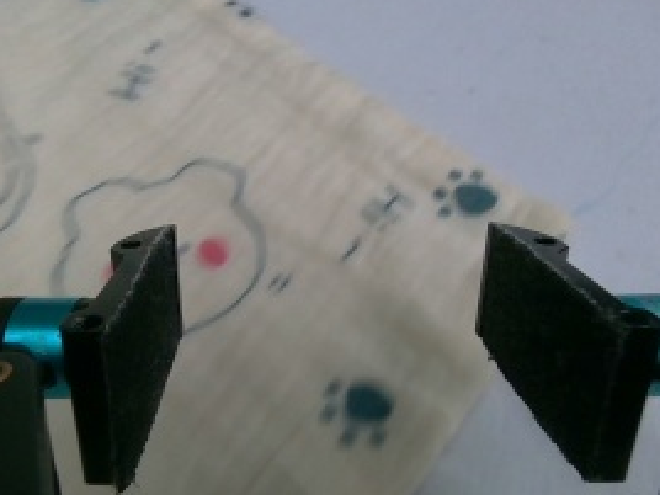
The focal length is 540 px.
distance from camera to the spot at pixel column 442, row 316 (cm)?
approximately 13.3 cm
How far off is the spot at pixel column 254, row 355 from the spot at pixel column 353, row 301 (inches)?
approximately 1.1 in
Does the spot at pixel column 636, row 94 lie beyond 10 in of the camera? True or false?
false
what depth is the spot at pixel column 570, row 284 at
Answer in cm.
approximately 7.9 cm
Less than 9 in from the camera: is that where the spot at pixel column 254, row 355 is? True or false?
true
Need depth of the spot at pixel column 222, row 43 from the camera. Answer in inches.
approximately 6.8 in
